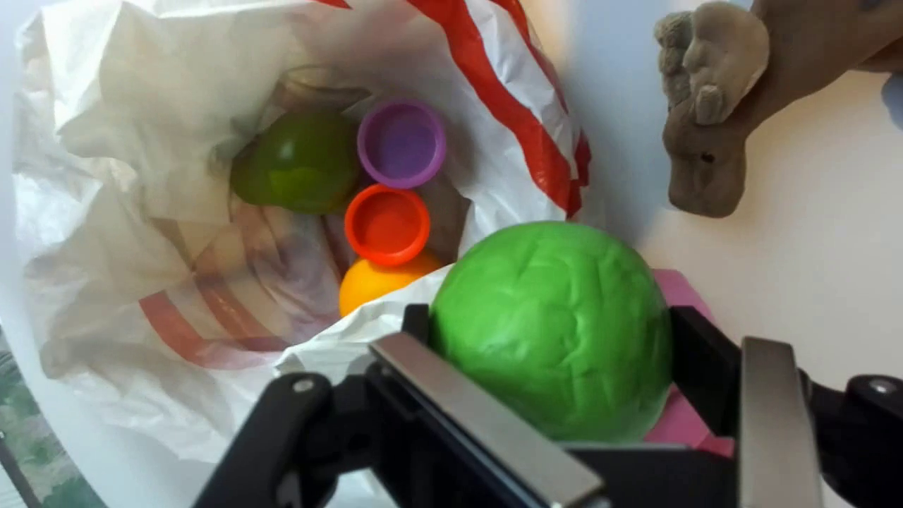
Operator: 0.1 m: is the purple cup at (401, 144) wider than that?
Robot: Nope.
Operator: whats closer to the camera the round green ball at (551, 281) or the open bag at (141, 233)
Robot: The round green ball.
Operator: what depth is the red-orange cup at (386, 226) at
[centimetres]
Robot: 31.6 cm.
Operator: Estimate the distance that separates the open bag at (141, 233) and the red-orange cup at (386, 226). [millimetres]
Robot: 144 mm.
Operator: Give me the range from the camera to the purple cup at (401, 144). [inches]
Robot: 11.6 in.
